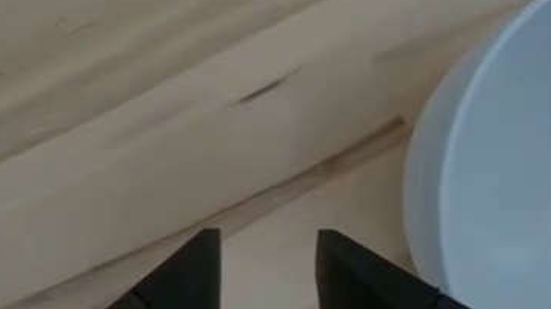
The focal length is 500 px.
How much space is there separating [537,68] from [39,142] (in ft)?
0.632

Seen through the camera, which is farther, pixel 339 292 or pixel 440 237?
pixel 440 237

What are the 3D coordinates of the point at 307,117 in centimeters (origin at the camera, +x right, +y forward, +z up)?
(1.2, 21.0, 1.5)

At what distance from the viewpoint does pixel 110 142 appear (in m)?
0.192

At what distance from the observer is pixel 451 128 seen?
0.140 m

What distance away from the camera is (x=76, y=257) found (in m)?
0.190

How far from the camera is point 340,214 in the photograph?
0.215m

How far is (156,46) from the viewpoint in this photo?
19.5 centimetres

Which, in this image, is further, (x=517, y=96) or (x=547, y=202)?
(x=547, y=202)

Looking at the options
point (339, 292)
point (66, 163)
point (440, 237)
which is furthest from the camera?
point (66, 163)

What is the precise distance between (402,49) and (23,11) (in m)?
0.154

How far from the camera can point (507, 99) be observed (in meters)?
0.206

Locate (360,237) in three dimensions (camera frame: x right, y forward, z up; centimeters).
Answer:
(3.6, 21.7, -3.6)

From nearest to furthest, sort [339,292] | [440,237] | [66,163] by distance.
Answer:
[339,292] < [440,237] < [66,163]

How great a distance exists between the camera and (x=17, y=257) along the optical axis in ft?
0.605

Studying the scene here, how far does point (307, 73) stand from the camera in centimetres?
21.0

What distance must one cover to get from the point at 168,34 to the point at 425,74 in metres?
0.110

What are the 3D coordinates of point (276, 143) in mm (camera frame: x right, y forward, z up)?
(0, 207, 4)

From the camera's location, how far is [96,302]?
19.2cm

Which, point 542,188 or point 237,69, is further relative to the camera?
point 542,188

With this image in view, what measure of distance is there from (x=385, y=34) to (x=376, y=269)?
152mm

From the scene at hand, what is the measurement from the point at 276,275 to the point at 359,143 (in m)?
0.066

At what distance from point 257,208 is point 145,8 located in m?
0.092
